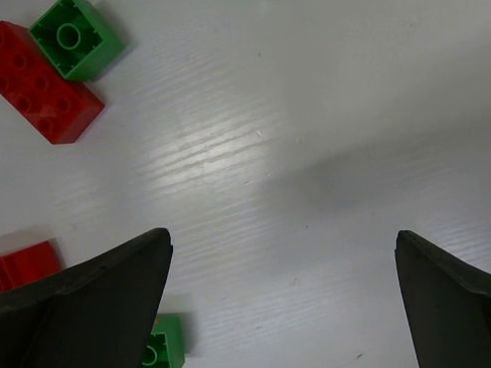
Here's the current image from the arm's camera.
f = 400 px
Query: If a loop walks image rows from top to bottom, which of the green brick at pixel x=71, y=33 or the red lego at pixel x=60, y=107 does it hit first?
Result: The green brick.
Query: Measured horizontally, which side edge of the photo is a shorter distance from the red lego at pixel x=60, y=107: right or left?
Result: Left.
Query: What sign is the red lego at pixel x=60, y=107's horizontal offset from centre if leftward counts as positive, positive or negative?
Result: Positive.
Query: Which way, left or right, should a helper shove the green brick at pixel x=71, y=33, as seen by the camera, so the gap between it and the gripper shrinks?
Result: Right.
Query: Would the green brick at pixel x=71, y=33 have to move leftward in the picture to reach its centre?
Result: No.
